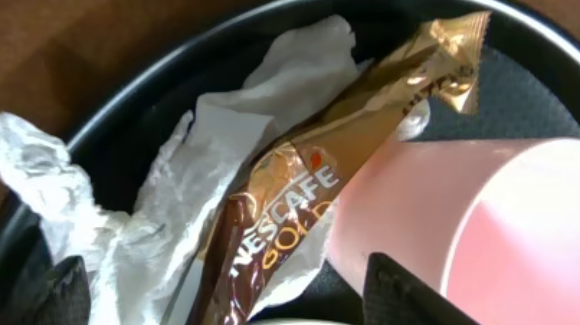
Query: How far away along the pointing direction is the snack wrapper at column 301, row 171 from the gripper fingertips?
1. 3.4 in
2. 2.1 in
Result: 2.
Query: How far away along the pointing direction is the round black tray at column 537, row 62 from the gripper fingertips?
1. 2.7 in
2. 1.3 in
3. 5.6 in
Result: 3.
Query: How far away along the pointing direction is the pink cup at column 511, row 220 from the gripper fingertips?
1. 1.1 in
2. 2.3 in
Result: 2.
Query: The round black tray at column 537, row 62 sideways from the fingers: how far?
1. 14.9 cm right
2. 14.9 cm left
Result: 1.
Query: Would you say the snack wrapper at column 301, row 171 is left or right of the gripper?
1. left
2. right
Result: 2.
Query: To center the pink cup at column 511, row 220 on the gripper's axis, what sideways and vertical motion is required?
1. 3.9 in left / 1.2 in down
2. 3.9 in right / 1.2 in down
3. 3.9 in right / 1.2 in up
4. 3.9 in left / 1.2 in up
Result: 2.
